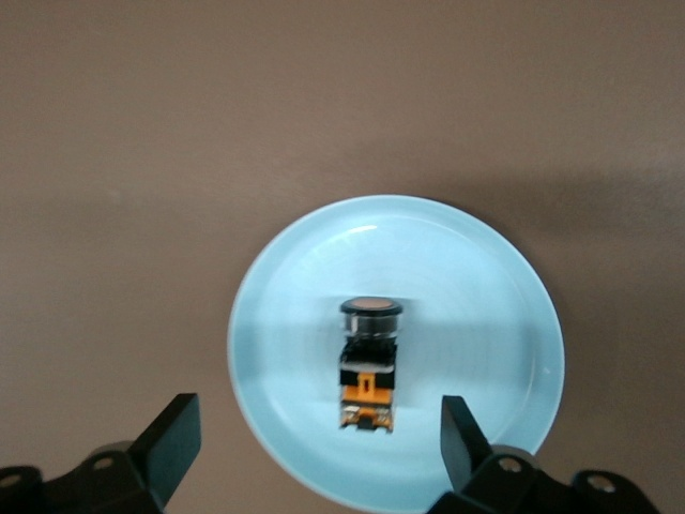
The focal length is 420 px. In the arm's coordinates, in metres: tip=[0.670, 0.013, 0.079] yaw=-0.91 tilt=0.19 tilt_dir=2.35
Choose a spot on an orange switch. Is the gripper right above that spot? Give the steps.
Orange switch: at (369, 365)
Going straight down, the gripper lands at: (343, 371)
Error right in the image ≈ 0.013 m
Error up in the image ≈ 0.004 m
Image right, in the arm's axes = (cos(yaw), sin(yaw)) = (cos(-0.91), sin(-0.91)) = (0.614, -0.790)
Image up, in the arm's axes = (-sin(yaw), cos(yaw)) = (0.790, 0.614)
Move = error right × image right + error up × image up = 0.013 × (0.614, -0.790) + 0.004 × (0.790, 0.614) = (0.011, -0.008) m
New position = tip + move = (0.670, 0.013) + (0.011, -0.008) = (0.681, 0.005) m
Length of the move = √(0.011² + (-0.008)²) = 0.014 m
Lined up (within 0.02 m)? 0.014 < 0.02, so yes
